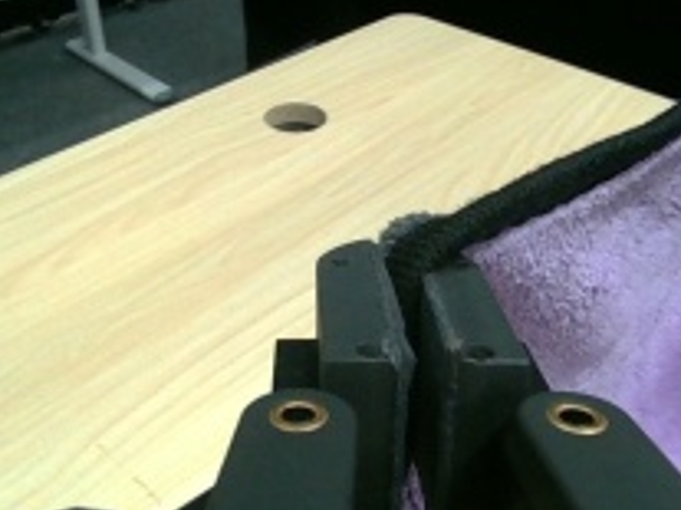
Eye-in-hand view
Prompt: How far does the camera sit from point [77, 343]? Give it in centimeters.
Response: 37.1 cm from the camera.

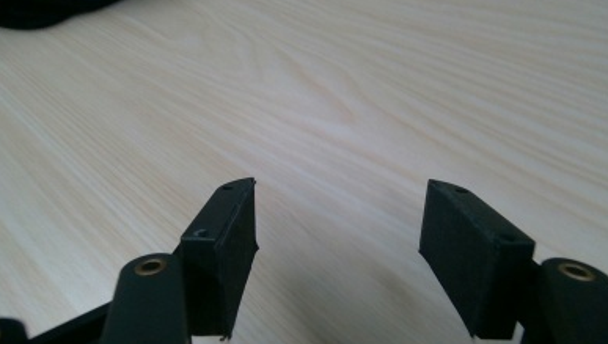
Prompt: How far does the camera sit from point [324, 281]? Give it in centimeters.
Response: 12.0 cm from the camera.

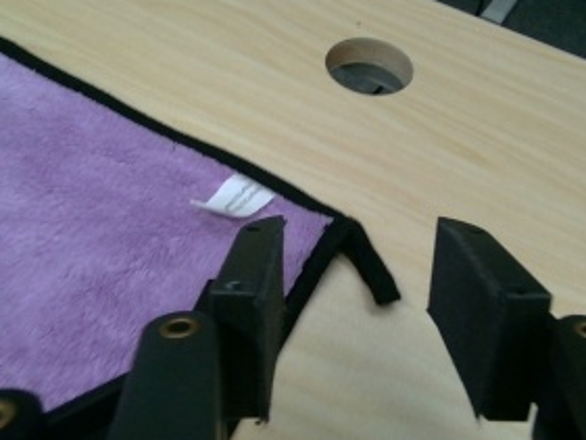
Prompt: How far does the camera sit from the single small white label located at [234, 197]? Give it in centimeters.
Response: 19.1 cm from the camera.

